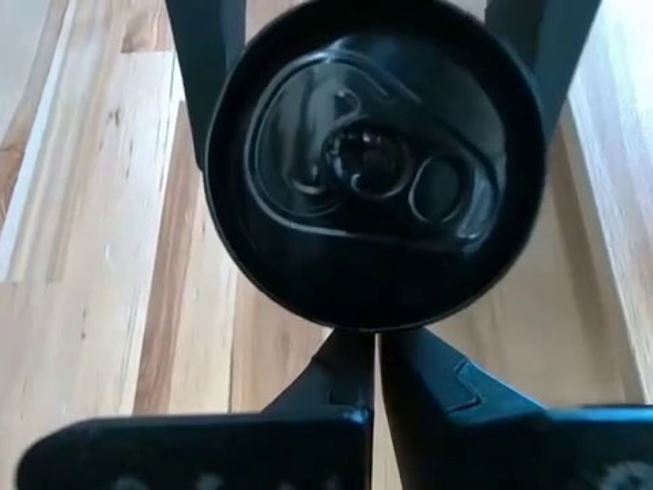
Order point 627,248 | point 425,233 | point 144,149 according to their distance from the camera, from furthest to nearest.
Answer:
point 144,149 → point 627,248 → point 425,233

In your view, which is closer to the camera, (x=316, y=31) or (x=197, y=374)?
(x=316, y=31)

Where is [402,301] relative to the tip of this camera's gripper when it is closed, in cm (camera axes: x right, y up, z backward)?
(-0.2, 1.0, 3.7)

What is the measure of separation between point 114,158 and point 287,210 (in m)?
0.224

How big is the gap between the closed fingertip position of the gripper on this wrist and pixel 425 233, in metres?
0.043

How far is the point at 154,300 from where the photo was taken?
0.738ft

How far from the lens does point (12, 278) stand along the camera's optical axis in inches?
9.24

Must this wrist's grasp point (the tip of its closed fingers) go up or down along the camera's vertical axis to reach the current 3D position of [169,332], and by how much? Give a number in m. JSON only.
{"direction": "down", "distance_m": 0.024}

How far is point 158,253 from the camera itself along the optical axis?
235 millimetres

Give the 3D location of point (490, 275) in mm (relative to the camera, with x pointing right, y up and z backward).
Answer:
(26, -5, -70)

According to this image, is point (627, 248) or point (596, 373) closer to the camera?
point (627, 248)

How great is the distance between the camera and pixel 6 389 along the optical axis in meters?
0.213

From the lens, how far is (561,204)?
0.751 feet

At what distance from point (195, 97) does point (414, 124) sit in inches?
1.62

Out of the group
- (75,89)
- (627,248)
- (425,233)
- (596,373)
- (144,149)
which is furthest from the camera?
(75,89)

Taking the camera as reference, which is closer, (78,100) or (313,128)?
(313,128)

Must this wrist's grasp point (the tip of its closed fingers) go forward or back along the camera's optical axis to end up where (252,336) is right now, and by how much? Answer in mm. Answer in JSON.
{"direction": "forward", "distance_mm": 106}

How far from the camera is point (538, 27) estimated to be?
8.1cm

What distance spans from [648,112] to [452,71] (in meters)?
0.180

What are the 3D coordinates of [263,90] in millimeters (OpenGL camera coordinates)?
(-10, 25, -73)

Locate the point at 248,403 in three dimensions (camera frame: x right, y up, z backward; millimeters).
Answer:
(-36, -73, -203)

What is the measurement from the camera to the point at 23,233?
0.802ft

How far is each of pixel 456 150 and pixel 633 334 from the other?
139 millimetres

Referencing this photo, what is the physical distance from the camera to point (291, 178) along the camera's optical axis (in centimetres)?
7.3

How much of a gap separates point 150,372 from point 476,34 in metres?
0.202

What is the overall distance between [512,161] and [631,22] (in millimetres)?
215

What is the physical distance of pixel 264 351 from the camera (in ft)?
0.693
